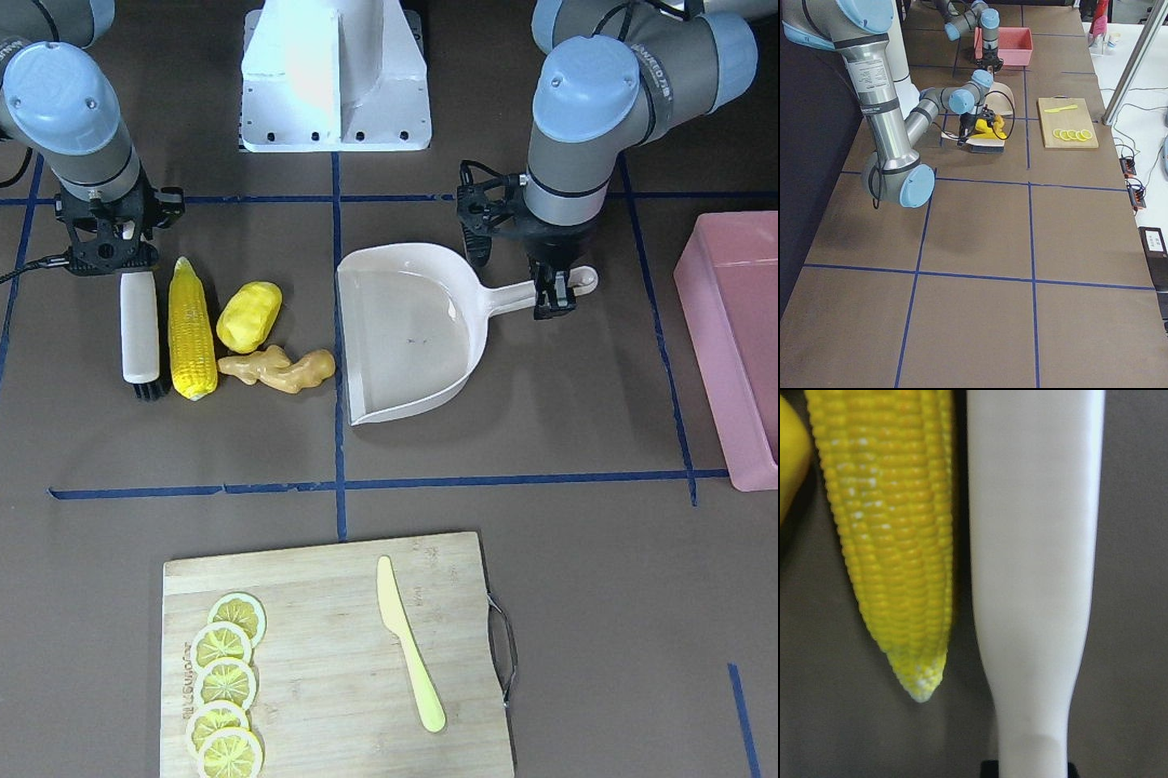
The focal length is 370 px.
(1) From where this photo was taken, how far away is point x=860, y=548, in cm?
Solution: 13.7
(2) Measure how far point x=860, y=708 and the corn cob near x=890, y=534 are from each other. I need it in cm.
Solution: 11.7
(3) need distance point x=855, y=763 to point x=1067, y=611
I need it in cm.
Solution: 17.2
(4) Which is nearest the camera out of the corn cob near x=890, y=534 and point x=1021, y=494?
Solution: point x=1021, y=494
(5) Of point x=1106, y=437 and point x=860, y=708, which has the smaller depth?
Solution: point x=1106, y=437
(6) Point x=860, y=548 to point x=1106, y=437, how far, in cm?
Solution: 11.6
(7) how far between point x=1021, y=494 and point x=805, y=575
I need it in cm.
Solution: 12.4
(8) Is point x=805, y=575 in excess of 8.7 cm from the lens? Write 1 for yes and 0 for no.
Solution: 1
